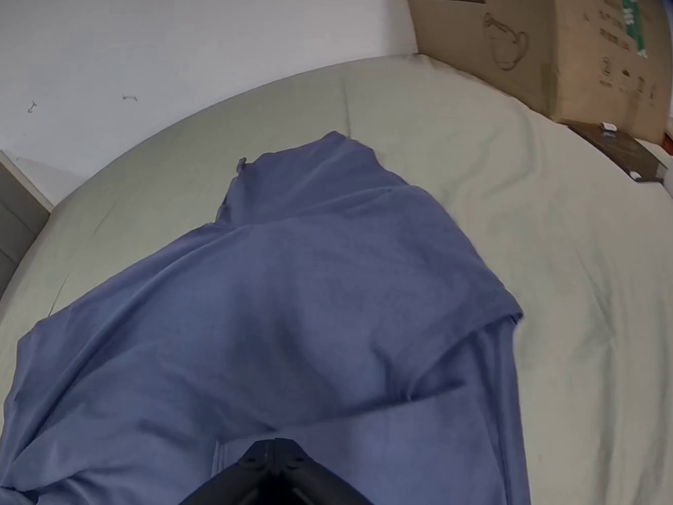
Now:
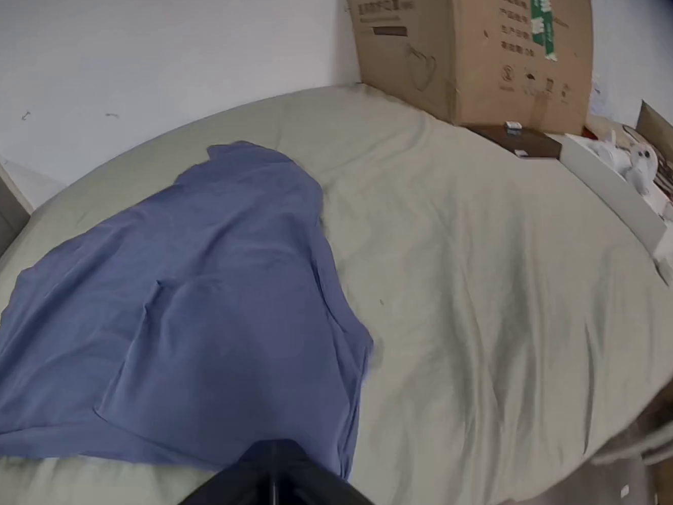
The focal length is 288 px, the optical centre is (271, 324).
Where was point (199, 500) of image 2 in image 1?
on the gripper
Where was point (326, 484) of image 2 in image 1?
on the gripper
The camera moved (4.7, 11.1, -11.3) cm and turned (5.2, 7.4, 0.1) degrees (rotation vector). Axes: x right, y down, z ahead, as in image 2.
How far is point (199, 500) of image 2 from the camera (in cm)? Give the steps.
Same point in image 1: it moves with the camera, so can't triangulate
Depth ~ 6.8 cm
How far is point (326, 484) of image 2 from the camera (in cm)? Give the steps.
Same point in image 1: it moves with the camera, so can't triangulate
Depth ~ 7.2 cm
